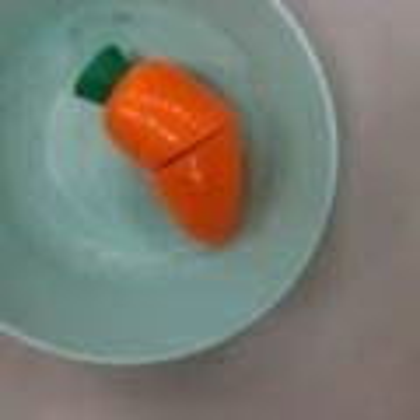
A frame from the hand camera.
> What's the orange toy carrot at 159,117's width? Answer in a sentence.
The orange toy carrot at 159,117 is approximately 3.3 cm in width.
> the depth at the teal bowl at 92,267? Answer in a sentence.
The picture puts the teal bowl at 92,267 at a depth of 20.2 cm.
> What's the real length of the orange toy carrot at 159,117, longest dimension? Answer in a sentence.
The object referred to as the orange toy carrot at 159,117 is roughly 7.1 cm long.
